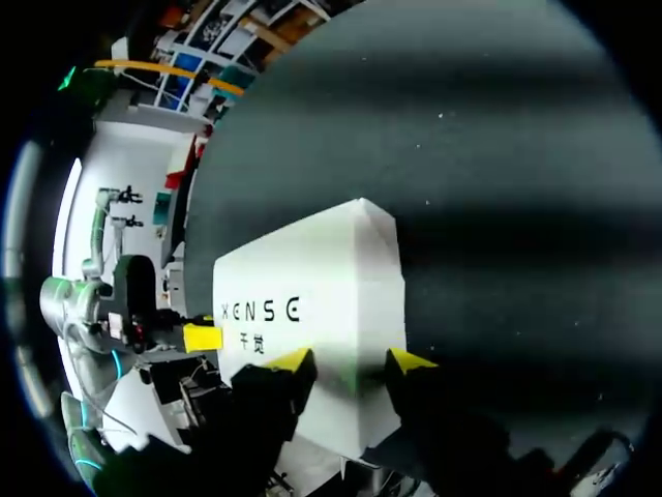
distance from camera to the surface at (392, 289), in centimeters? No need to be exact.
11cm

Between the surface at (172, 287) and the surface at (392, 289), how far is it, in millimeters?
2787mm

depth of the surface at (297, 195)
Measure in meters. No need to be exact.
0.21m

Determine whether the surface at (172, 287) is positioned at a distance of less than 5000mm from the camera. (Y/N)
Y

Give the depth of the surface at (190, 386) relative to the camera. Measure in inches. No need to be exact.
55in

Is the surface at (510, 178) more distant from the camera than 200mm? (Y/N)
N

